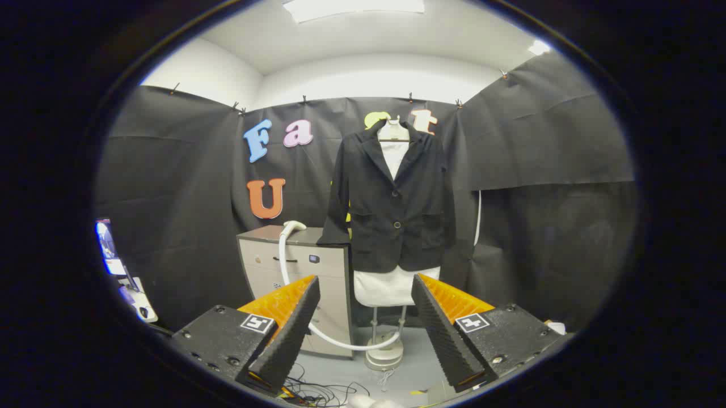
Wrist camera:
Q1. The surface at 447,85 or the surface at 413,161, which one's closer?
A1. The surface at 413,161

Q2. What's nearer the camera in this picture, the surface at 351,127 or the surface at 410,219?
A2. The surface at 410,219

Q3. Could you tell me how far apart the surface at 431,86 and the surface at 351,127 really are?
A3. 81.5 cm

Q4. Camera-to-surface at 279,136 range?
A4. 102.9 cm

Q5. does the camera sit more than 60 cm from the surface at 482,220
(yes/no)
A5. Yes

